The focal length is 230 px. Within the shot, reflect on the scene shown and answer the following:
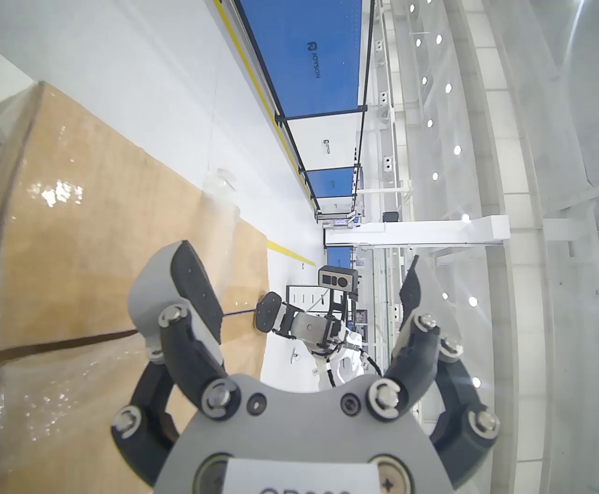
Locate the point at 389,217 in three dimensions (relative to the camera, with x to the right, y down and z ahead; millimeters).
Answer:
(2398, -844, 6201)

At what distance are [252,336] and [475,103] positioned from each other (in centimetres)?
643.4

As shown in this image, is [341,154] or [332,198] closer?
[341,154]

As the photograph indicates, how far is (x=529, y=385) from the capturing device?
3.286 meters

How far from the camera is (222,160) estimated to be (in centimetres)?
158.9

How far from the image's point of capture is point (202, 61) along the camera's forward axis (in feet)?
4.438

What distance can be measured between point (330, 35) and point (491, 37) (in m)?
4.878

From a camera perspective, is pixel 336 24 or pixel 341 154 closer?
pixel 336 24

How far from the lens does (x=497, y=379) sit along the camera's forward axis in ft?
13.354

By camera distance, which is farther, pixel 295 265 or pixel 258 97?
pixel 295 265

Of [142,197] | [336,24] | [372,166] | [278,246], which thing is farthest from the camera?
[372,166]

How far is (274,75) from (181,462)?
276.1 centimetres

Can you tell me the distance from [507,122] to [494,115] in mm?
266

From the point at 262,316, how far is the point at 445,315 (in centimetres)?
28.1

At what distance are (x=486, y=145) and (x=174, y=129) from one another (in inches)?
225.93

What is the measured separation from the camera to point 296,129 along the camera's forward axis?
2.920 m

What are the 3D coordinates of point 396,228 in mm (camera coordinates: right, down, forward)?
(2426, -500, 5828)

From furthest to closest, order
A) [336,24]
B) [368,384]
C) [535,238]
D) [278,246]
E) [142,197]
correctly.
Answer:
[535,238] → [278,246] → [336,24] → [142,197] → [368,384]

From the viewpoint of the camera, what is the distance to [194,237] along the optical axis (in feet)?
0.680

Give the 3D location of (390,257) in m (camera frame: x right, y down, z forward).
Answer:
(2.760, 0.330, 7.098)

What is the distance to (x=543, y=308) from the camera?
3355 millimetres

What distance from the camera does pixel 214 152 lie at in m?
1.488

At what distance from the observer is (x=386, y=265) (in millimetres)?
7099
